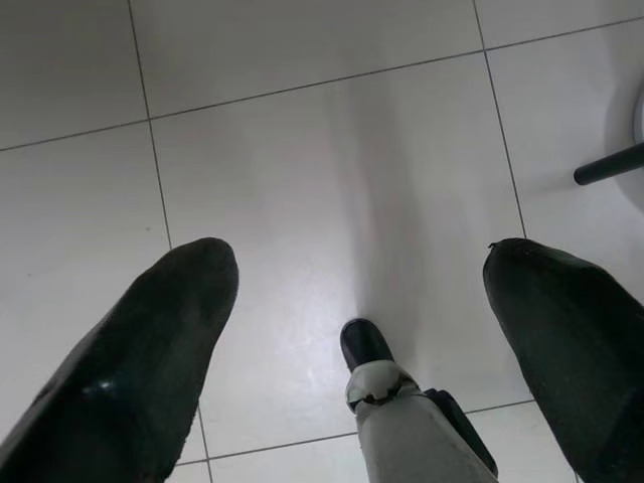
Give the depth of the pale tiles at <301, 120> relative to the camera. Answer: 26.6 inches
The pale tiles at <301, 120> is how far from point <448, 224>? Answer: 11.6 inches
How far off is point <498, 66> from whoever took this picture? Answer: 26.9 inches
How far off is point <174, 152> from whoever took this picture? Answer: 26.7 inches
